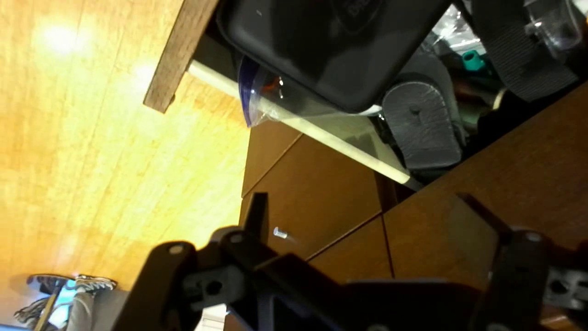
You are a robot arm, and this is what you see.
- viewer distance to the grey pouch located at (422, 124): 27.2 centimeters
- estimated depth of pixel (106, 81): 135.3 centimeters
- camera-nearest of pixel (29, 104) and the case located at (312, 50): the case located at (312, 50)
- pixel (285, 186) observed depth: 51.4 centimeters
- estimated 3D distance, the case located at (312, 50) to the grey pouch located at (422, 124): 11.8 centimeters
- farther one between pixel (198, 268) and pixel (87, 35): pixel (87, 35)
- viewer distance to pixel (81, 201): 194.6 centimeters
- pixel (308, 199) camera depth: 44.1 centimeters
